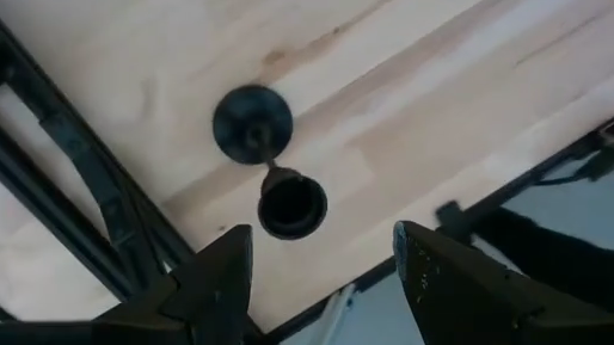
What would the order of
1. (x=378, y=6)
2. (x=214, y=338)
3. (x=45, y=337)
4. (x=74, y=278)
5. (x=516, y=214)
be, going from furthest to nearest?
(x=516, y=214)
(x=74, y=278)
(x=378, y=6)
(x=214, y=338)
(x=45, y=337)

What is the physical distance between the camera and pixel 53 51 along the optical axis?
278mm

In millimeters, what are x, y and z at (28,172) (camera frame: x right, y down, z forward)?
(-220, 0, 290)

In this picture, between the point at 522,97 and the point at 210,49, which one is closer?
the point at 210,49

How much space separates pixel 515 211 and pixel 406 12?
0.821ft

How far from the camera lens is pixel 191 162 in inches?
13.10

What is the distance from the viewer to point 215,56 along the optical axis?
0.31 meters

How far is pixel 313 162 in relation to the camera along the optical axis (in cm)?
35.9

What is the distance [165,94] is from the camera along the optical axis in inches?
12.11

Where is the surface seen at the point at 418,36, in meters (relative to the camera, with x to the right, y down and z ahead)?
(0.096, -0.117, 0.337)

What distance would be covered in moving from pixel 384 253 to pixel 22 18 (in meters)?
0.38

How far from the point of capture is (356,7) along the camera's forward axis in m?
0.32

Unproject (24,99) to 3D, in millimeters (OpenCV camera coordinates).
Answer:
(-208, -54, 269)

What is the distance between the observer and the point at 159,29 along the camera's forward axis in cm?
28.9

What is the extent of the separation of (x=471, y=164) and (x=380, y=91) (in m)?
0.13

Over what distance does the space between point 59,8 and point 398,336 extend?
0.47 meters

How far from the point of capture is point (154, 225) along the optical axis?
0.33 m

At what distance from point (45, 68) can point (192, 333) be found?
0.30 metres

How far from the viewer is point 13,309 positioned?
13.60 inches

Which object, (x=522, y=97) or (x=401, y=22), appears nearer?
(x=401, y=22)

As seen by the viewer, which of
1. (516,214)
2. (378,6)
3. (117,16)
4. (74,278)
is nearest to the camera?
(117,16)

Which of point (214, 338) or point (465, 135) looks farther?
point (465, 135)

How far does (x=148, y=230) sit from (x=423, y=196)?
10.36 inches
